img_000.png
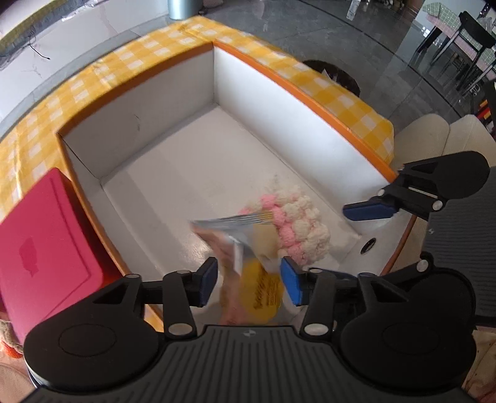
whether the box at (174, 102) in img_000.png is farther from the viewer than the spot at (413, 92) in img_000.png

No

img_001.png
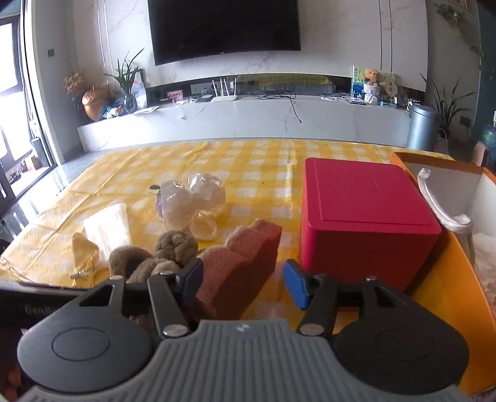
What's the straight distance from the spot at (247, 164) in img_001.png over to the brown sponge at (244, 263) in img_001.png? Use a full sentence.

A string stretched from the spot at (247, 164) in img_001.png to the brown sponge at (244, 263) in img_001.png would measure 13.2 inches.

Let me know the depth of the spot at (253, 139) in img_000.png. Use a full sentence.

In camera coordinates, the spot at (253, 139) in img_000.png has a depth of 11.7 inches.

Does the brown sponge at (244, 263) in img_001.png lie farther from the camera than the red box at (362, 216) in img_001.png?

Yes

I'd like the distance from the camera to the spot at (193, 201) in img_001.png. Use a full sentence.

The spot at (193, 201) in img_001.png is at a depth of 12.6 inches.

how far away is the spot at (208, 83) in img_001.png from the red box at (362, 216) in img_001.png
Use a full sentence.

Measured in 3D, the distance from the red box at (362, 216) in img_001.png to the spot at (208, 83) in img_001.png is 77.7 inches.

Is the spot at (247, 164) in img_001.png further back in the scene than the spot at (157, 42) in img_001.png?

No

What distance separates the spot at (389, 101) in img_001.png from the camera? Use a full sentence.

The camera depth at the spot at (389, 101) in img_001.png is 57.1 inches.

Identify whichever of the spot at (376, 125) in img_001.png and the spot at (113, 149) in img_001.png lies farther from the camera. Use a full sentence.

Of the spot at (376, 125) in img_001.png and the spot at (113, 149) in img_001.png, the one sitting further away is the spot at (113, 149) in img_001.png.

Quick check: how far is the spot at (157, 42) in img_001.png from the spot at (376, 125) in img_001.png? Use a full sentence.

The distance separating the spot at (157, 42) in img_001.png and the spot at (376, 125) in img_001.png is roughly 74.3 inches.

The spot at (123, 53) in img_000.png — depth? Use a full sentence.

The spot at (123, 53) in img_000.png appears at a camera distance of 14.0 inches.

